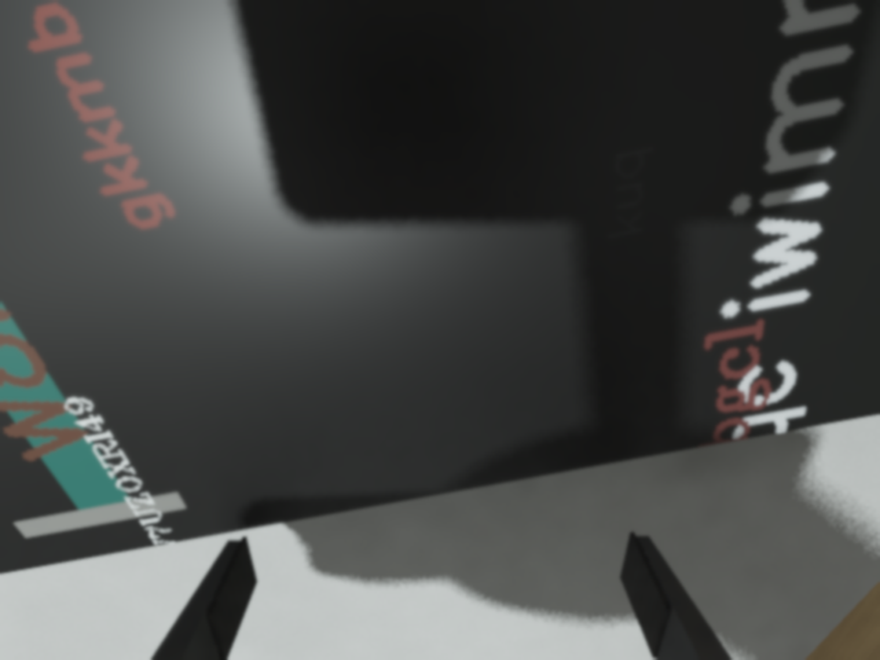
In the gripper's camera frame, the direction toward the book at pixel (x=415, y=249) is up.
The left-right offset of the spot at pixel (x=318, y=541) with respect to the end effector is 1 inch left.
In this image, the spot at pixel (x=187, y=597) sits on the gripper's left.
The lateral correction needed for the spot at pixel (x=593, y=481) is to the right.
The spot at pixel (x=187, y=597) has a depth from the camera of 5 inches.
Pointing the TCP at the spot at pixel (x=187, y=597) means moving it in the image down.
